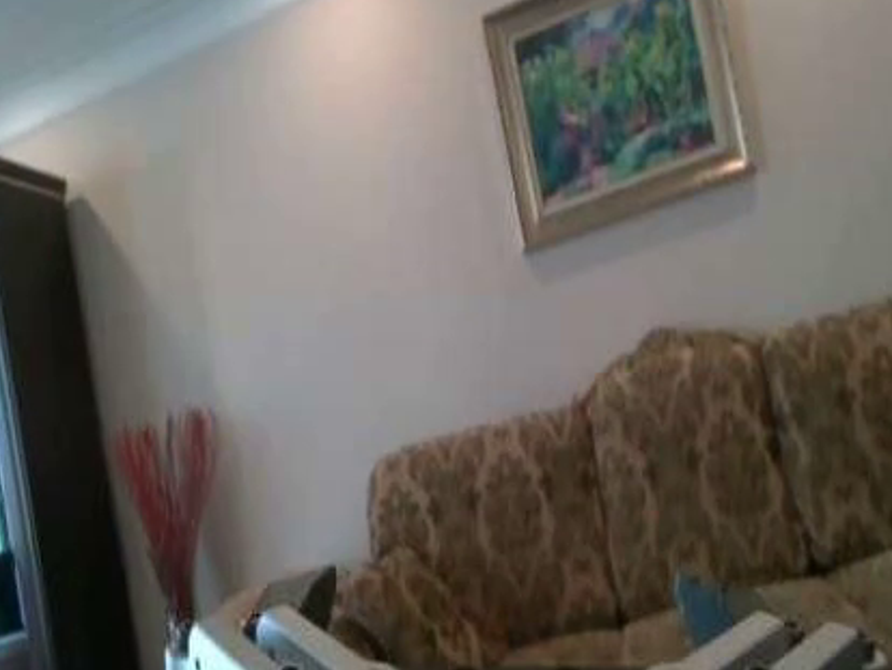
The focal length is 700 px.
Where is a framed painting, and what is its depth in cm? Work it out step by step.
Position in the image: (617, 93)
Edges: (501, 109), (730, 67)
Span in pixels = √((730 - 501)² + (109 - 67)²) = 233 px
Physical span ≈ 78.0 cm
Distance from the camera = focal length × physical span / span in pixels = 700 × 78.0 / 233 = 234.3 cm
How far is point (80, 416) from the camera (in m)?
2.753
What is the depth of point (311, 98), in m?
2.696
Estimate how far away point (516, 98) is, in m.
2.494
